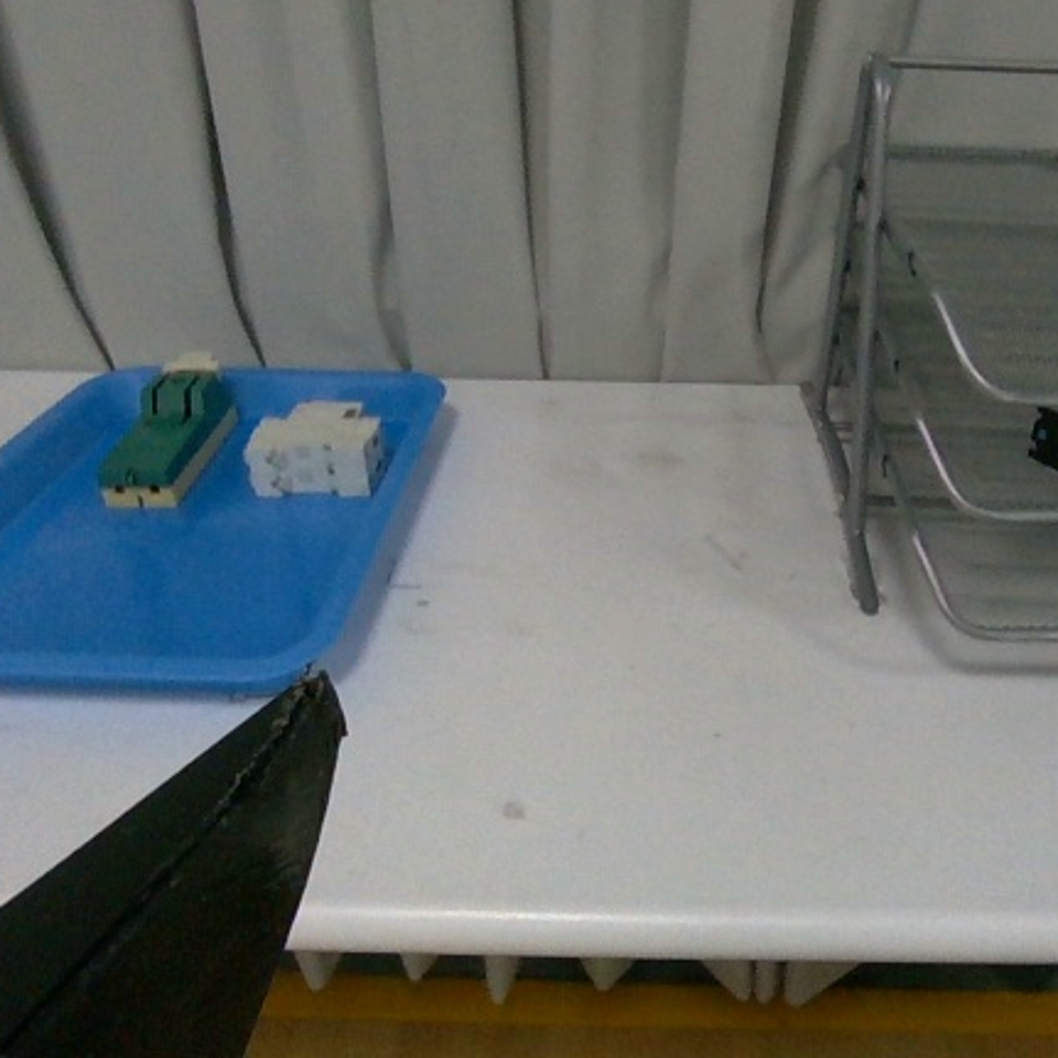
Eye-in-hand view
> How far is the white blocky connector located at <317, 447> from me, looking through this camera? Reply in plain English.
I'd say 0.614m.
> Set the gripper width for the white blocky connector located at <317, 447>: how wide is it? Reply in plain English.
Around 0.085m across.
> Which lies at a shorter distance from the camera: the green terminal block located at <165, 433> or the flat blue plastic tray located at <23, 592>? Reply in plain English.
The closer one is the flat blue plastic tray.
